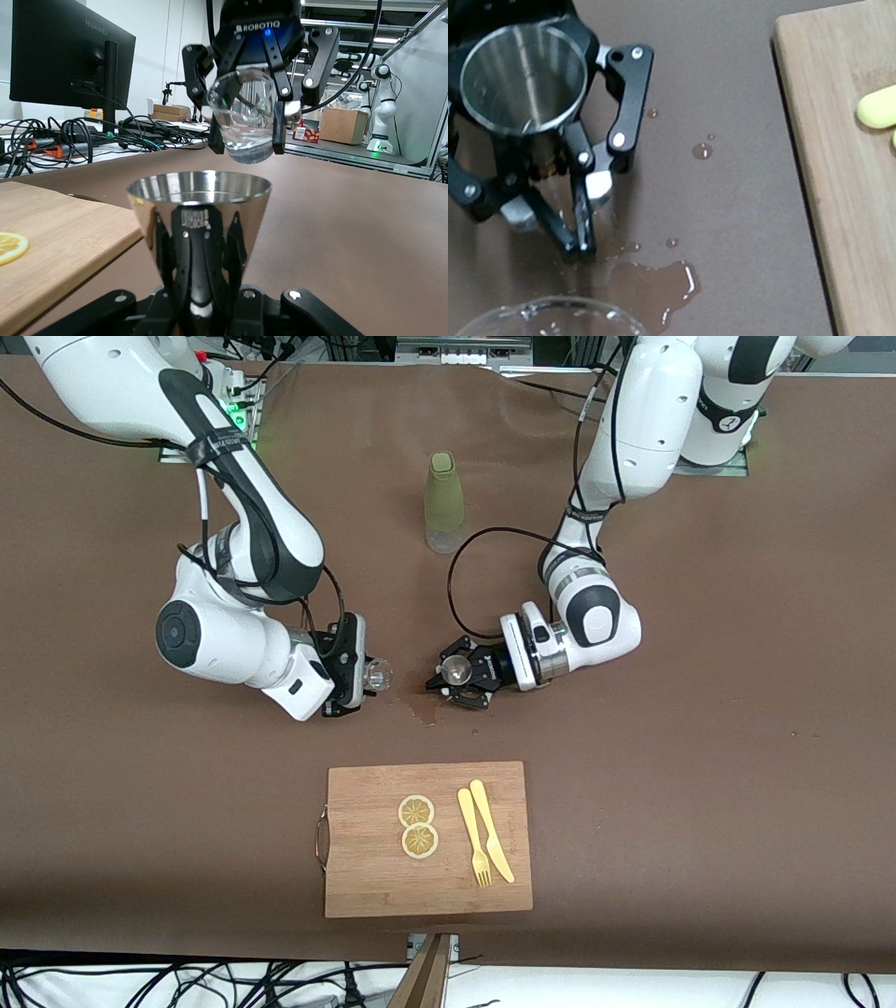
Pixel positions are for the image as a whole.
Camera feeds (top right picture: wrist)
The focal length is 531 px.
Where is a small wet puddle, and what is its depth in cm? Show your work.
Location: (649, 288)
Opposite edges: (616, 263), (683, 306)
Apparent size = √((683 − 616)² + (306 − 263)²) = 80 px
Real size ≈ 4.6 cm
Depth = focal length × real size / apparent size = 531 × 4.6 / 80 = 30.5 cm
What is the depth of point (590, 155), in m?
0.217
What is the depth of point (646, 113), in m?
0.338
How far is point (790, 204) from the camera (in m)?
0.303
